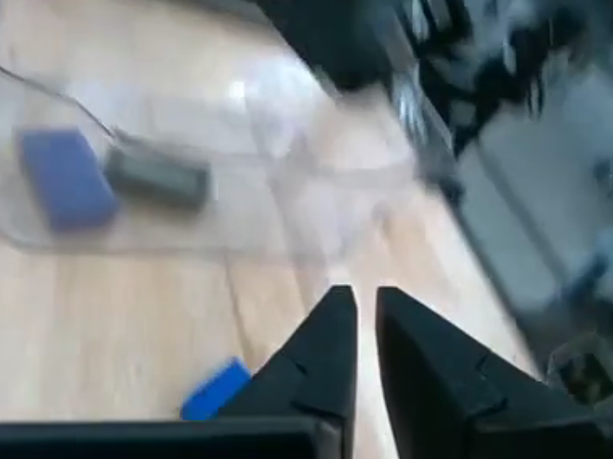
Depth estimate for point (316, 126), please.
Looks like 47.0 cm.

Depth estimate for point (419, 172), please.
Looks like 50.6 cm.

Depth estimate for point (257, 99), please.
Looks like 45.6 cm.

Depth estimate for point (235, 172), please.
Looks like 37.6 cm.

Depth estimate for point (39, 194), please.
Looks like 28.3 cm.

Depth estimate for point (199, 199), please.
Looks like 33.7 cm.

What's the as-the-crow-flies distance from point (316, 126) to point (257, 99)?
That's roughly 5.7 cm.

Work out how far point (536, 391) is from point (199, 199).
Best guess: 29.3 cm.

